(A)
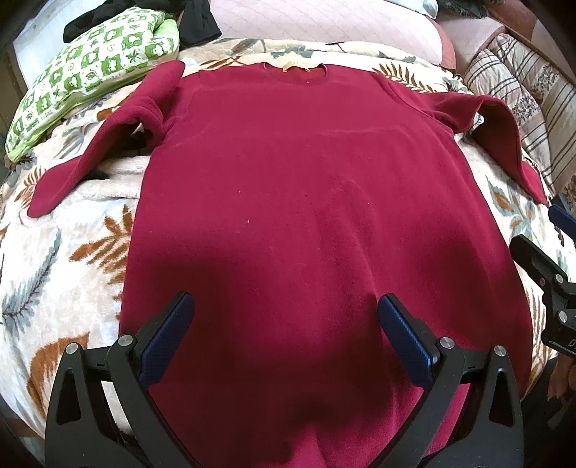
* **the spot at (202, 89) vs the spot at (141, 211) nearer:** the spot at (141, 211)
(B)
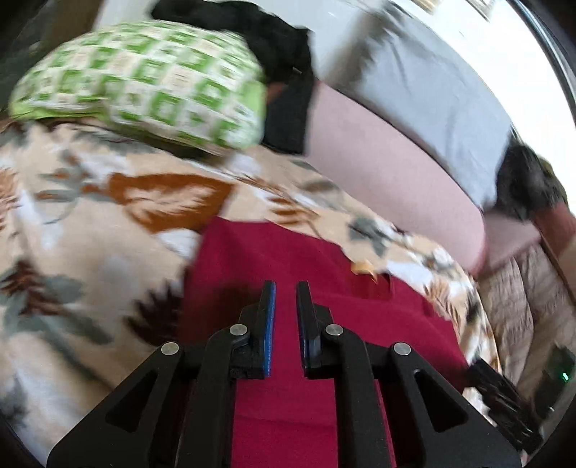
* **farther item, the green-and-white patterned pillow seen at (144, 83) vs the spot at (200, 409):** the green-and-white patterned pillow seen at (144, 83)
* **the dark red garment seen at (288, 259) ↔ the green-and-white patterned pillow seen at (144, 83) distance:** 0.290 m
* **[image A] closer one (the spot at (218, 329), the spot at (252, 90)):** the spot at (218, 329)
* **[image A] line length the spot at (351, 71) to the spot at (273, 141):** 0.258 m
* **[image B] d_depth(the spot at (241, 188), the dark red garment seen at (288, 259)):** 0.046 m
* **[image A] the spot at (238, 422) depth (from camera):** 0.096 m
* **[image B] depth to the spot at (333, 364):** 0.065 m
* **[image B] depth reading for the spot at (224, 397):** 0.047 m
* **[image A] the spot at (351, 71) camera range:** 0.299 m
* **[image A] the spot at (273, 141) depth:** 0.195 m
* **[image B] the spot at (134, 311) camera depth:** 0.140 m
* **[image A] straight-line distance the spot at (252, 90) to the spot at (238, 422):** 0.338 m
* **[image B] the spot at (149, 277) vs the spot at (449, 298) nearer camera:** the spot at (149, 277)
